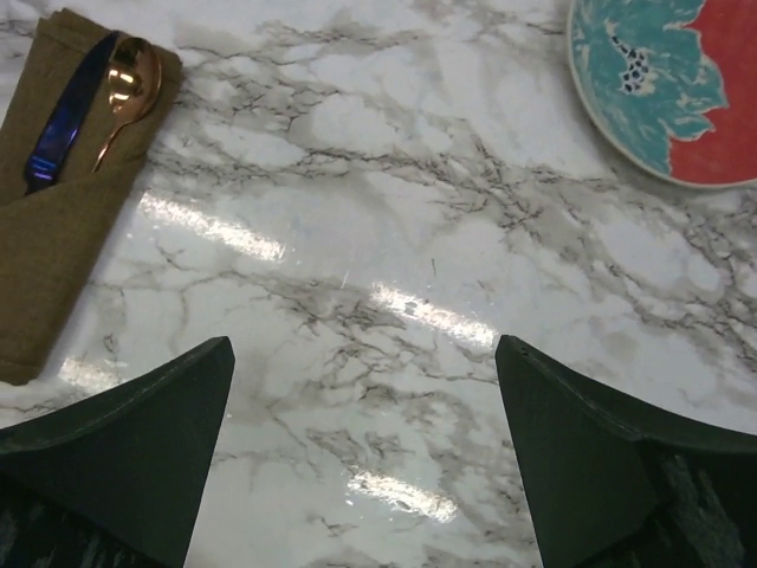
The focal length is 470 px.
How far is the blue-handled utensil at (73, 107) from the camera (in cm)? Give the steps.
Actual span: about 12.1 cm
Edges: (30, 193), (110, 34)
Apparent span = sqrt((110 - 30)^2 + (193 - 34)^2) = 178 px
Depth = focal length * actual span / apparent span = 470 * 12.1 / 178 = 31.9 cm
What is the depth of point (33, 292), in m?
0.291
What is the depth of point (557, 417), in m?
0.099
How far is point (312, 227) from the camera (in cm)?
33.7
